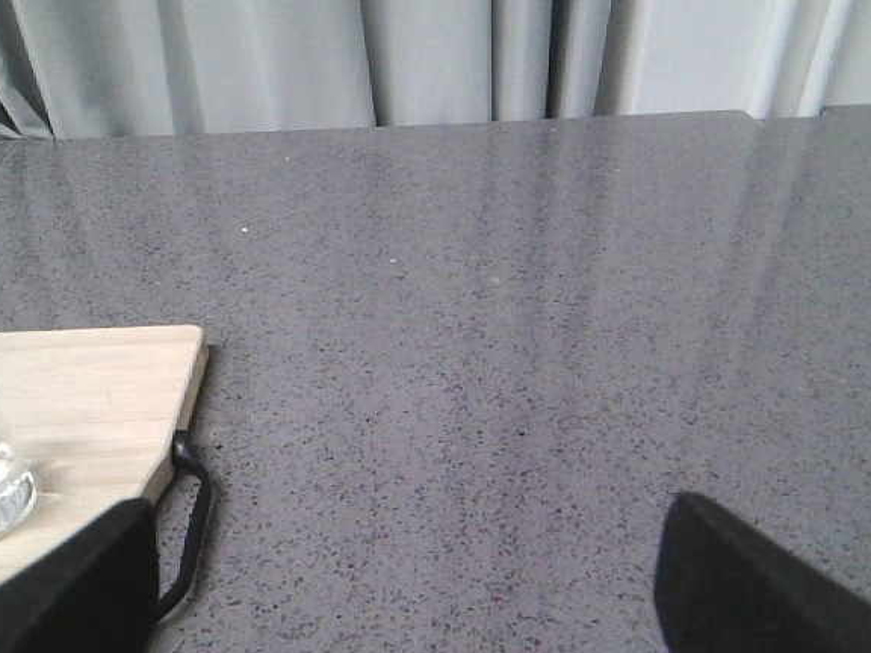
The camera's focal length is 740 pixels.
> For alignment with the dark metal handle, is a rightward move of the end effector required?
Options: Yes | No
No
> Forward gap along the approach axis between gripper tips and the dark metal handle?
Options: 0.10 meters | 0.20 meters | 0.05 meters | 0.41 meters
0.20 meters
